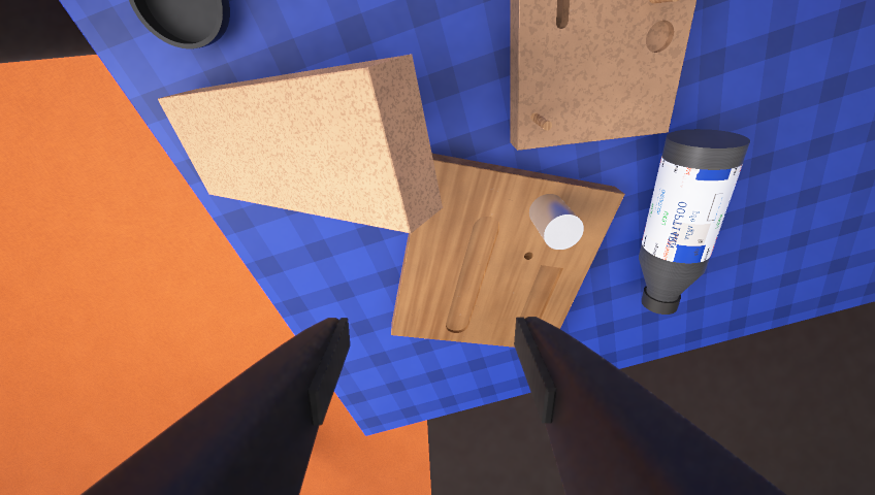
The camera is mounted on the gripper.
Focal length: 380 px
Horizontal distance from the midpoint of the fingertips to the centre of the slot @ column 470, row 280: 13.0 cm
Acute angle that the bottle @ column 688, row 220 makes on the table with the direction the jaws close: 85 deg
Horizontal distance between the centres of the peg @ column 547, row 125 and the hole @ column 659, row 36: 8.9 cm
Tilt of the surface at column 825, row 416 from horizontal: 90 deg
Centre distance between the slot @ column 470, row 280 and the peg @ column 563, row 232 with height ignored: 8.8 cm
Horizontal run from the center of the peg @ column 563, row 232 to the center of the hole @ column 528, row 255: 4.4 cm
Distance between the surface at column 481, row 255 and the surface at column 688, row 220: 15.8 cm
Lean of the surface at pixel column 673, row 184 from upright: 22 deg
